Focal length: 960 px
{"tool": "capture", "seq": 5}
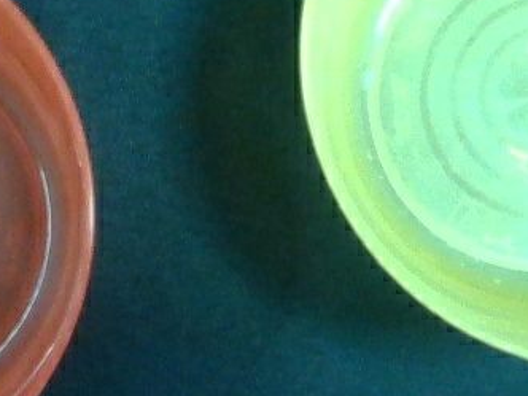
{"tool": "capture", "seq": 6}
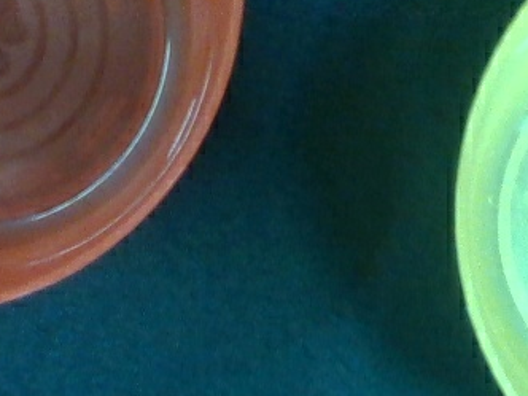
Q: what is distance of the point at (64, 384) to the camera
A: 0.212 m
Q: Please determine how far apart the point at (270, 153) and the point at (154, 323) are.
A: 0.046 m
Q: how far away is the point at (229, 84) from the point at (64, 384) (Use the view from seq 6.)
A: 0.076 m
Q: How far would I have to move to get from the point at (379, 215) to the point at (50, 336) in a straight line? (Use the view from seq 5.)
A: 0.080 m
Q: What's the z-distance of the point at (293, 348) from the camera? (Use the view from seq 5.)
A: 0.228 m
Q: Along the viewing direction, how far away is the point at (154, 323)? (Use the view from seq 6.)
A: 0.213 m
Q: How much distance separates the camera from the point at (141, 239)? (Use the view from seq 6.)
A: 0.214 m
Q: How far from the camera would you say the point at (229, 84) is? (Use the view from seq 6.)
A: 0.216 m
